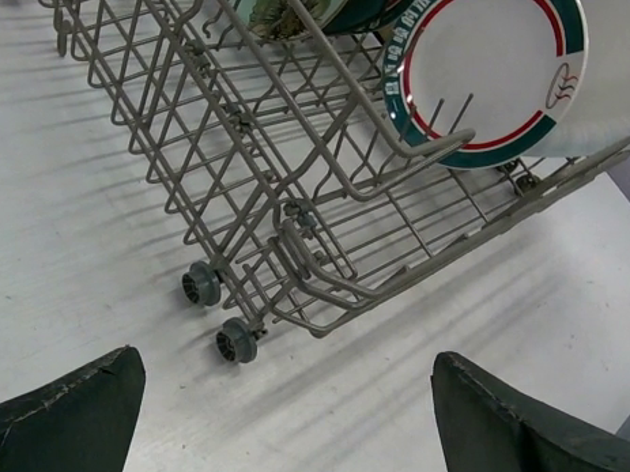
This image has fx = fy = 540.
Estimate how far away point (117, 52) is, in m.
0.481
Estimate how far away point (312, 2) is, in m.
0.492
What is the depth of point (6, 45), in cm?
45.2
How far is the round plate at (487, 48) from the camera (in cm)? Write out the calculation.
True span ≈ 19.6 cm
Opposite edges: (384, 69), (584, 69)
Span in the image = 584 − 384 = 200 px
Distance from the camera = focal length × true span ÷ span in the image = 540 × 19.6 ÷ 200 = 52.9 cm
